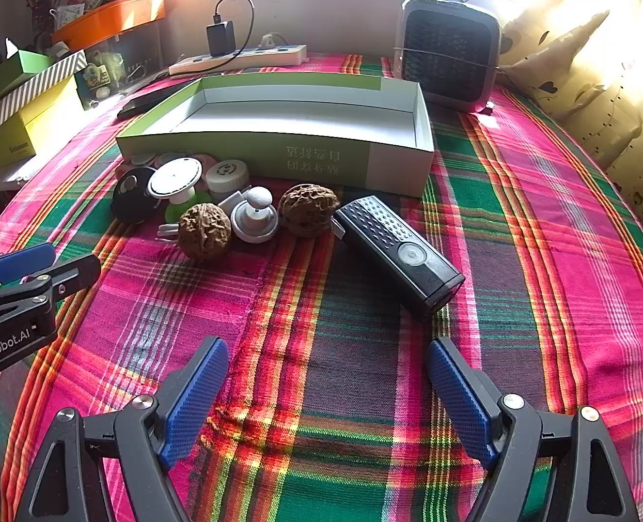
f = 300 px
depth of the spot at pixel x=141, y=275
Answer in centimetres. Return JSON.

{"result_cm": 14.6}

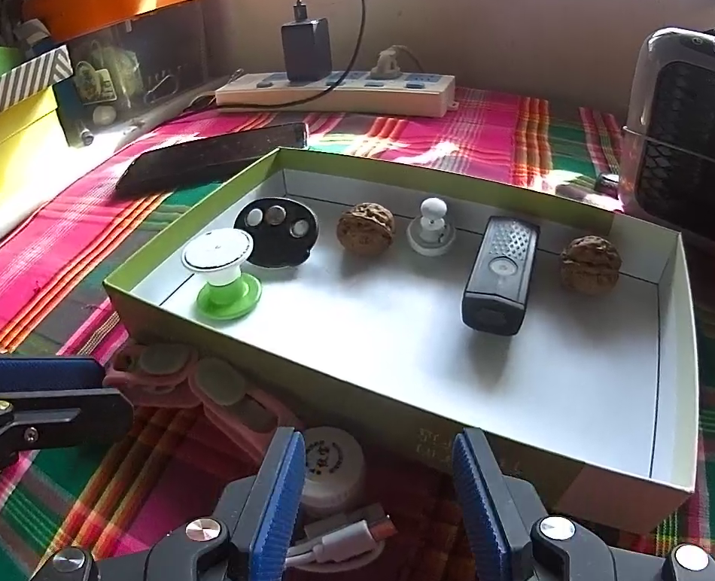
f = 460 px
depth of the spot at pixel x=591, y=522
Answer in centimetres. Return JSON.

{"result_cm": 12.7}

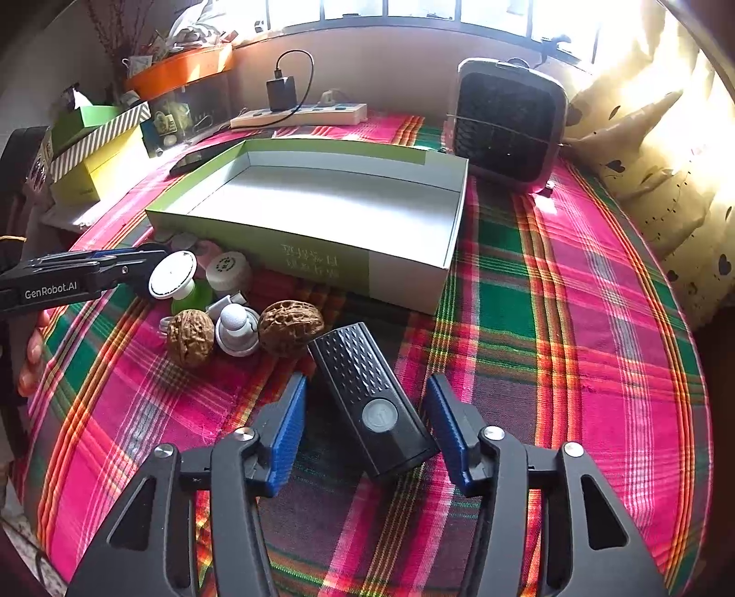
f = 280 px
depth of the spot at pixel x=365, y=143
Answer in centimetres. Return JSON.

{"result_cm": 22.6}

